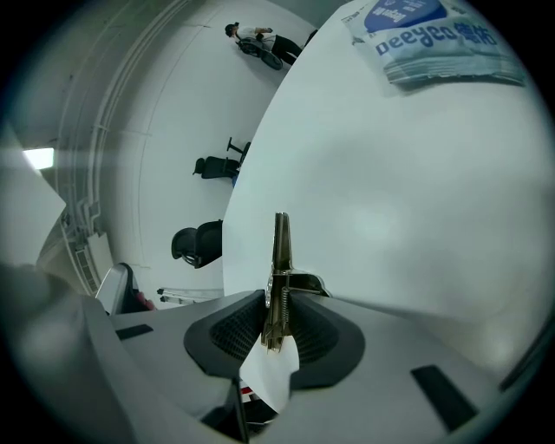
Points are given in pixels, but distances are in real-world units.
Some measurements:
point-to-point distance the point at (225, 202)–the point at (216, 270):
1.6 m
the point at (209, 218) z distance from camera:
2.3 m
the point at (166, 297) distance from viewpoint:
2.2 m
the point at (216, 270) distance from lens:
2.7 m
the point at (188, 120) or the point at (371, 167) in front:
The point at (371, 167)
